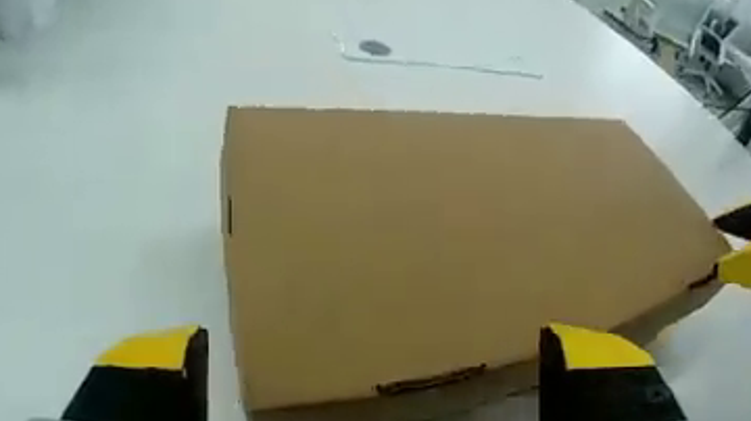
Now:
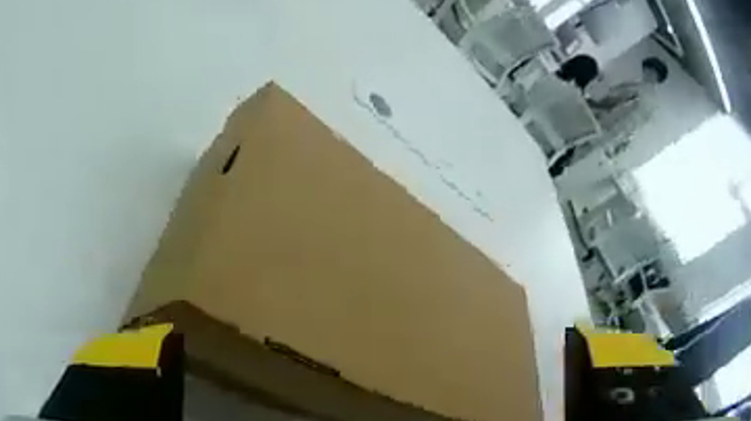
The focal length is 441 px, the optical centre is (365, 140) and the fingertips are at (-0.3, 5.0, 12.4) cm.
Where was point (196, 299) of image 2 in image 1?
[270, 397]
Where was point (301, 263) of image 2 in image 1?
[368, 273]
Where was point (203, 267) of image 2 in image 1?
[260, 354]
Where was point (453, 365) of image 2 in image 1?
[603, 257]
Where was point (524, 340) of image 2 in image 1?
[656, 171]
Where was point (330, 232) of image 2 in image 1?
[381, 214]
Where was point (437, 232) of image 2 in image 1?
[496, 129]
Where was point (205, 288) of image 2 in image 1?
[275, 376]
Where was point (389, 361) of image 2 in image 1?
[528, 303]
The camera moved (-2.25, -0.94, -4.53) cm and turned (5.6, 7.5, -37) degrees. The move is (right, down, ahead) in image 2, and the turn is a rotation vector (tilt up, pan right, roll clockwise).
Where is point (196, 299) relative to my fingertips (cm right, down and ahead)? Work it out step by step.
Same point in image 1: (270, 397)
Lens distortion: significant, but it mostly cancels in the depth
Without the rotation = (270, 397) rotated by (-5.6, -7.5, 37) degrees = (34, 329)
Shift in x = 34 - 196 = -162 px
Pixels from centre = 34 - 365 = -331 px
Depth = (focal length * move right - pixels from centre * move ahead) / shift = (441 * (-2.25) - (-331) * (-4.53)) / (-162) = (-992.25 - 1499.43) / (-162) = -2491.68 / (-162) = 15.4 cm
Right of the camera ~ -6.6 cm
Down from the camera ~ 6.1 cm
Offset = (right, down, depth) - fingertips = (-6.6, 6.1, 15.4) - (-0.3, 5.0, 12.4) = (-6.3, 1.1, 3.0) cm
Between the fingers? no
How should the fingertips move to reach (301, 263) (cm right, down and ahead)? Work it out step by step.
Same point in image 1: (368, 273)
Lens distortion: small
Without the rotation = (368, 273) rotated by (-5.6, -7.5, 37) degrees = (214, 277)
Shift in x = 214 - 301 = -87 px
Pixels from centre = 214 - 365 = -151 px
Depth = (focal length * move right - pixels from centre * move ahead) / shift = (441 * (-2.25) - (-151) * (-4.53)) / (-87) = (-992.25 - 684.03) / (-87) = -1676.28 / (-87) = 19.3 cm
Right of the camera ~ -2.9 cm
Down from the camera ~ 5.6 cm
Offset = (right, down, depth) - fingertips = (-2.9, 5.6, 19.3) - (-0.3, 5.0, 12.4) = (-2.6, 0.6, 6.9) cm
Between the fingers? no
